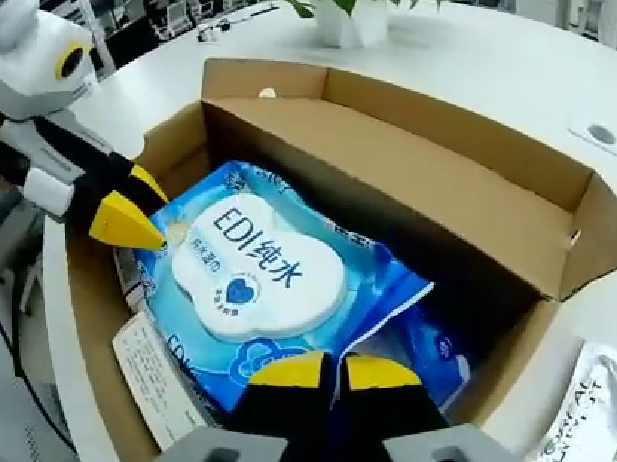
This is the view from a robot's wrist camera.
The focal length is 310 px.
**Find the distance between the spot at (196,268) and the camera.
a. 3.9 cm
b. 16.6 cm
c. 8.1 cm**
b

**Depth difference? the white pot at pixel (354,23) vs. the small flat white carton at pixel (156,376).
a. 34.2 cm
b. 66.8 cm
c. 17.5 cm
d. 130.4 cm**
a

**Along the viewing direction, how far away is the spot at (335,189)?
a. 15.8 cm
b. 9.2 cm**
a

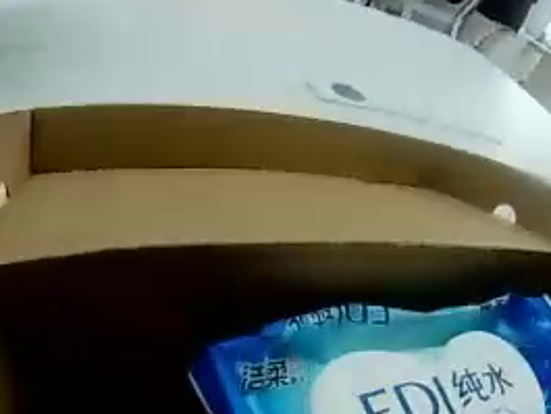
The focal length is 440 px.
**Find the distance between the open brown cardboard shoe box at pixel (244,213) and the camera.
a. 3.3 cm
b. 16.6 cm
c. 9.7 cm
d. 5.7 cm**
b

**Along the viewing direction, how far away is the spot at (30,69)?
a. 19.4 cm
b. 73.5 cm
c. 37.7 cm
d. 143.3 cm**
c

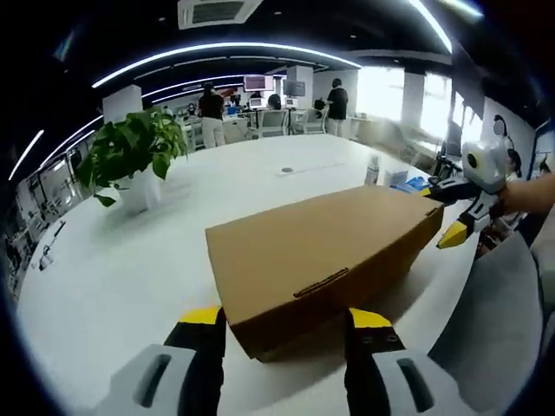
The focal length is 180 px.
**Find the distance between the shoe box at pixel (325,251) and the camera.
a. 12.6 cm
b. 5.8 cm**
a

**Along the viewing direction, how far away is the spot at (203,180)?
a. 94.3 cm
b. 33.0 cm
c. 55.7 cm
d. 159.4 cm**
c

